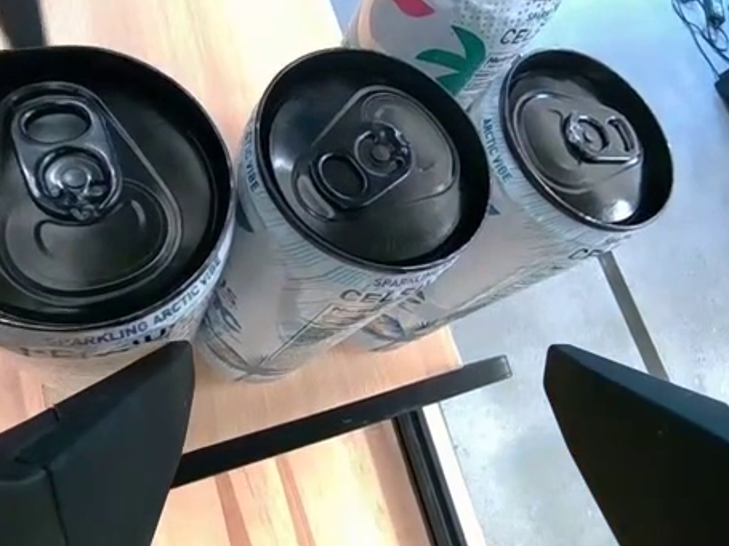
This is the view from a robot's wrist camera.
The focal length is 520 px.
What depth does the camera see pixel [361, 156] at in centimeters?
=> 10.8 cm.
does pixel [98, 511] sit further than 12 cm away from the lens
=> No.
How far is pixel [697, 92] from where the picture was taken in centimeters?
=> 232.6 cm.
Tell me the distance from the viewpoint to pixel [582, 447]. [centimeters]
=> 9.7 cm.
Is it pixel [322, 293] or pixel [707, 394] that's farther from the camera?
=> Pixel [707, 394].
i need the depth for pixel [183, 202]
[centimeters]
=> 9.2 cm.
If I drew a straight line from pixel [707, 394] to pixel [183, 202], how long would it be in centimeters?
=> 205.6 cm.
